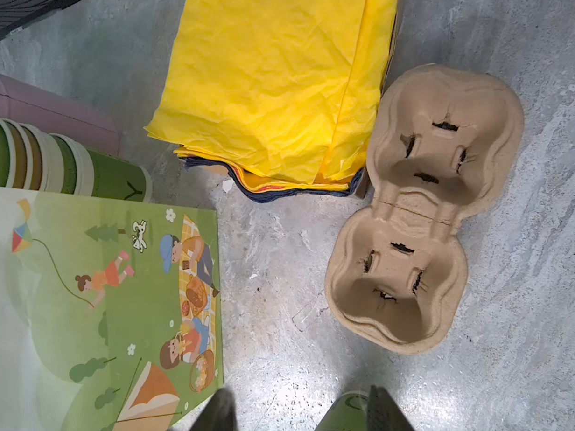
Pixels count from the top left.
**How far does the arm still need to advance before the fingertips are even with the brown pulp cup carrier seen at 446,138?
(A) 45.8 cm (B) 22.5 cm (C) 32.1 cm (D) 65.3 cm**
(B)

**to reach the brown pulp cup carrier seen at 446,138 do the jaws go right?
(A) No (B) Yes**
(B)

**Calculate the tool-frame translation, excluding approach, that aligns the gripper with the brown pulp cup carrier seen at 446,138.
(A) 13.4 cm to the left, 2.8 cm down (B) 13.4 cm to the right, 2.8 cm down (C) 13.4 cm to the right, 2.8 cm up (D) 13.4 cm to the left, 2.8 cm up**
(C)

